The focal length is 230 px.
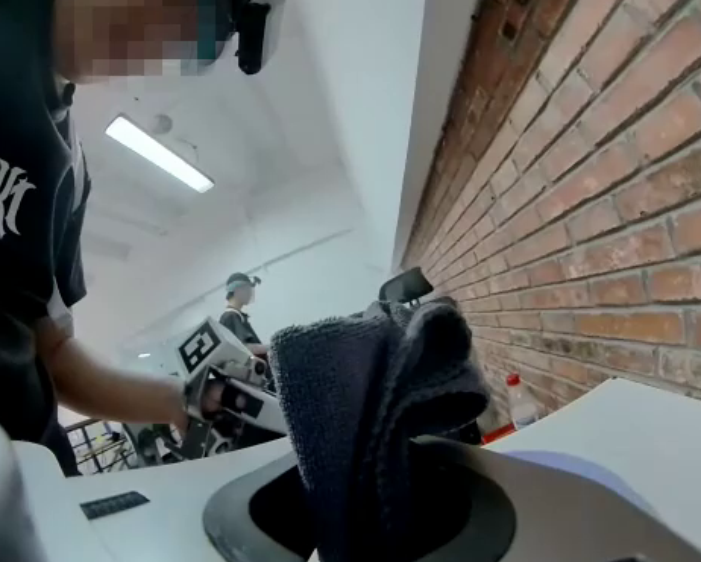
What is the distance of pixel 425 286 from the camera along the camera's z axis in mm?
1166

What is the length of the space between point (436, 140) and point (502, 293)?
0.50 m

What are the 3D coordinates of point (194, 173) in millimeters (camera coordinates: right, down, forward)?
(-1415, -1015, 1850)

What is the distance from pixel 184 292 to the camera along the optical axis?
2792 mm

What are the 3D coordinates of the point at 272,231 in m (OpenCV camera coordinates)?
(-0.953, -0.615, 2.770)

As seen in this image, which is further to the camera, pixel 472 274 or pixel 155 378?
pixel 472 274

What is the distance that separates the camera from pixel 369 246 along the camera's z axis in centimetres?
264.6

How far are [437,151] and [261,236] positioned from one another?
2.48 meters

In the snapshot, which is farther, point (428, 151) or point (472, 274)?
point (472, 274)

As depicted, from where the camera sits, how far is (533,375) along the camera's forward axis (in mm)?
516

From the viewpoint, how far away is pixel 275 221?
2785 mm

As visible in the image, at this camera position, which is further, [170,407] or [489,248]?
[489,248]

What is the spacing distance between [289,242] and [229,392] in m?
2.67

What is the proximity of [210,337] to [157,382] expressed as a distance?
7.8 cm

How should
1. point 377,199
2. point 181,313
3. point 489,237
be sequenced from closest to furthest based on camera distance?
1. point 489,237
2. point 377,199
3. point 181,313

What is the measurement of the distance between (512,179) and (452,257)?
533mm

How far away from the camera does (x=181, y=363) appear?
21.6 centimetres

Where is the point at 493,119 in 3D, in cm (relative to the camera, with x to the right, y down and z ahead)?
(30.4, -36.6, 41.0)

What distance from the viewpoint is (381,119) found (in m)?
0.73

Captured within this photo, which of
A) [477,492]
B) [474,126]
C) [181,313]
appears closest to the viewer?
[477,492]

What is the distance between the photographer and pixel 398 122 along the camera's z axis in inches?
23.73

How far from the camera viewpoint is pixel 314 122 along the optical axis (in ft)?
7.13

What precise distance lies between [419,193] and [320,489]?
102.8 centimetres
